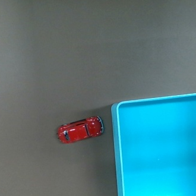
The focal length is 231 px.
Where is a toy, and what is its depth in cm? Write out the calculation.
Location: (80, 130)
Edge pixels: (58, 135), (102, 124)
Span in the image = sqrt((102 - 58)^2 + (135 - 124)^2) = 45 px
Physical span ≈ 10.5 cm
Distance = focal length * physical span / span in the image = 231 * 10.5 / 45 = 53.9 cm
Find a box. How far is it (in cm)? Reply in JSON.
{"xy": [175, 158], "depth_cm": 56.5}
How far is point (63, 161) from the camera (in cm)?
55.5
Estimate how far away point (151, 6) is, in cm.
51.3
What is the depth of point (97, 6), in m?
0.51
